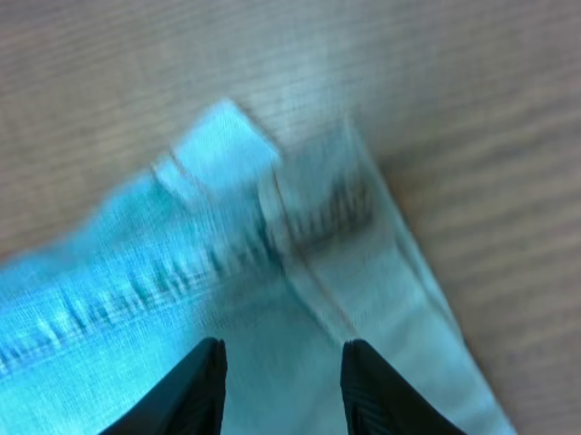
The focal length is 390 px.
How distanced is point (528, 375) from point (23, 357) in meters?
0.195

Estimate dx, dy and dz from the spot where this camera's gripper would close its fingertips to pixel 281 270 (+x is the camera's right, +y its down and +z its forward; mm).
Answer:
(-1, -15, 50)

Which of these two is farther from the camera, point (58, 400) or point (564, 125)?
point (58, 400)

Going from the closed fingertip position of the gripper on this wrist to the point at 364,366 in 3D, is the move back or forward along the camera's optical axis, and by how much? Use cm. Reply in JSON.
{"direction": "back", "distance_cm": 1.9}

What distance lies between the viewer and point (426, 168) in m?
0.139

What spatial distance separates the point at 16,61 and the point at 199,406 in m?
0.147

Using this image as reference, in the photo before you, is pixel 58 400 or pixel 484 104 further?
pixel 58 400

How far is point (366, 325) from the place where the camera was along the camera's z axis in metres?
0.145

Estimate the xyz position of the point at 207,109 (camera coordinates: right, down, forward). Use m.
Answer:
(-0.030, -0.039, 0.141)

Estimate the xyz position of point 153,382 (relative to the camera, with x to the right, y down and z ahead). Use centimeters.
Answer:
(-5.3, 6.4, 15.1)

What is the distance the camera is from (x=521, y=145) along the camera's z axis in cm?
13.5

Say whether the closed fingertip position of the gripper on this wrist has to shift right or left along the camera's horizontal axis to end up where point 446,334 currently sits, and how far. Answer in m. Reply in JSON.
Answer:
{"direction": "right", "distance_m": 0.059}

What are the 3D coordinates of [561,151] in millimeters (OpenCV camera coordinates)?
(92, -22, 135)

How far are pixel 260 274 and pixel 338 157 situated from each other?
51 millimetres

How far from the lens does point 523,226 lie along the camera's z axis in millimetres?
139

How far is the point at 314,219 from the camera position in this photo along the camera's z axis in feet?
0.465

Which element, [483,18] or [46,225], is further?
[46,225]

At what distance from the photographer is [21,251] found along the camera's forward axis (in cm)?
15.4

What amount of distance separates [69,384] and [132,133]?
10.3 cm

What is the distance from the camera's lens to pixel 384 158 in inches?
5.48

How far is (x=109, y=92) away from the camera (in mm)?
143

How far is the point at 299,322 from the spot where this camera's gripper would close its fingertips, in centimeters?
5.3

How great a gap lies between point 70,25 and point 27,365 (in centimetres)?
13.3

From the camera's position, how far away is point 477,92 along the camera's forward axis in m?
0.134

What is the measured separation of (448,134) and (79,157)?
136 millimetres
